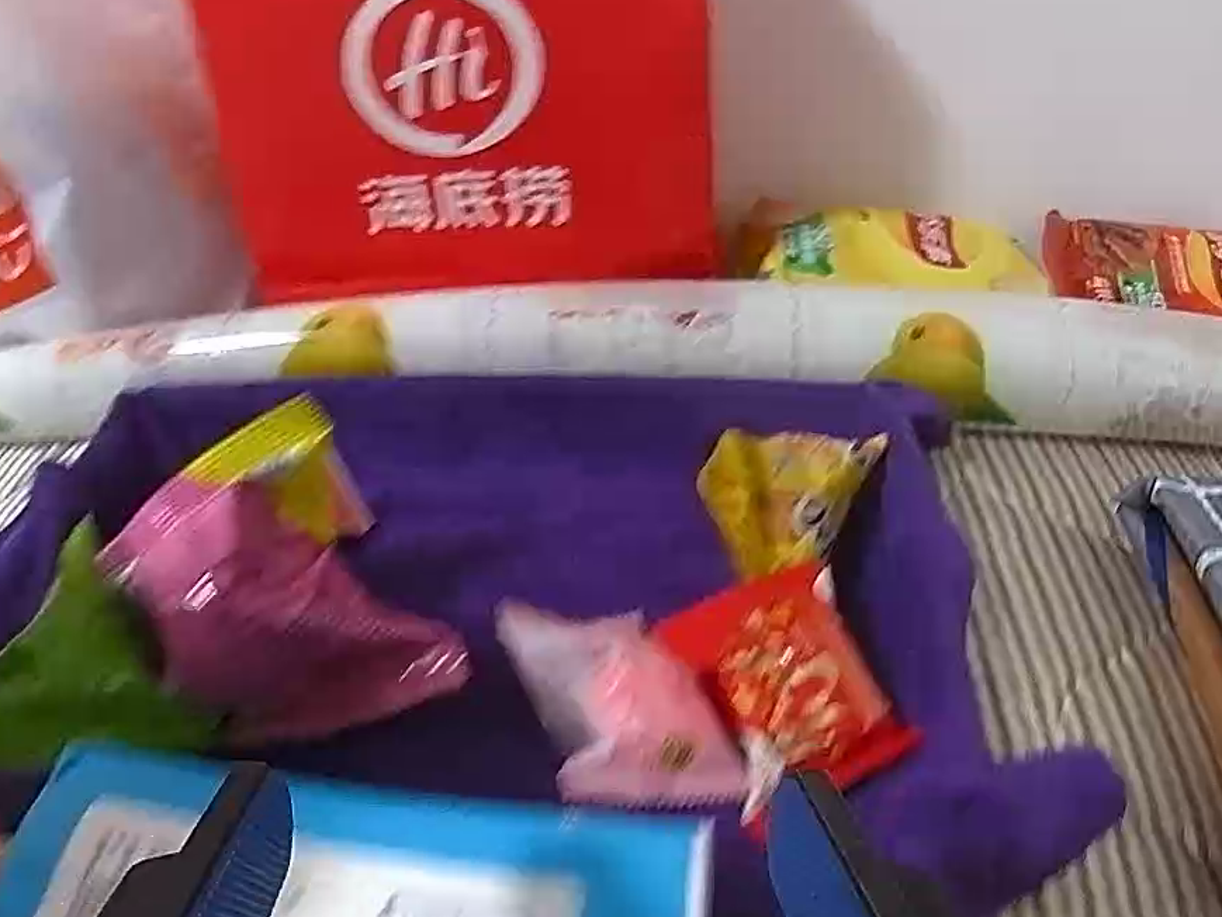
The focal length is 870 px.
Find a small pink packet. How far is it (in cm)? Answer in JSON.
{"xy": [267, 630], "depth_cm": 22.5}
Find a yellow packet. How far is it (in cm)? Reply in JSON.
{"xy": [775, 497], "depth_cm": 25.5}
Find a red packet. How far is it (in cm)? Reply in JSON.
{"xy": [775, 650], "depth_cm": 23.2}
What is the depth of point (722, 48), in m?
0.40
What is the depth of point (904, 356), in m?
0.32
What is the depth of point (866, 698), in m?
0.22
